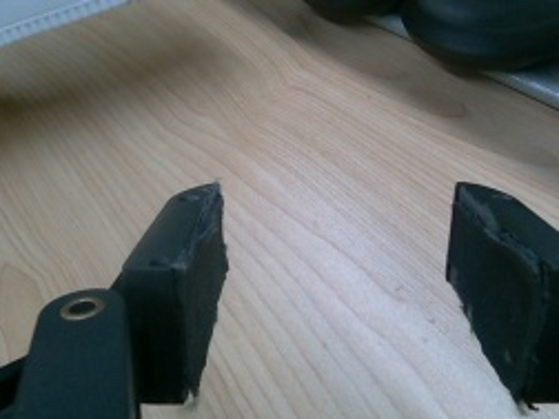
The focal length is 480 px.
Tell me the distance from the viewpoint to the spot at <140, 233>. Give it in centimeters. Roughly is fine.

24 cm.

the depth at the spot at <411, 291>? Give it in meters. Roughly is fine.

0.19 m.

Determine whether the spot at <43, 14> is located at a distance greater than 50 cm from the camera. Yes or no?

No.

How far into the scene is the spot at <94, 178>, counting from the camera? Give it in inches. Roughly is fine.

11 in.

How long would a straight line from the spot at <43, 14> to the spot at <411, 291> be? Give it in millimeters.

214 mm.

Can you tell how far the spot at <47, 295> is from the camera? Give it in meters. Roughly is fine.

0.23 m.

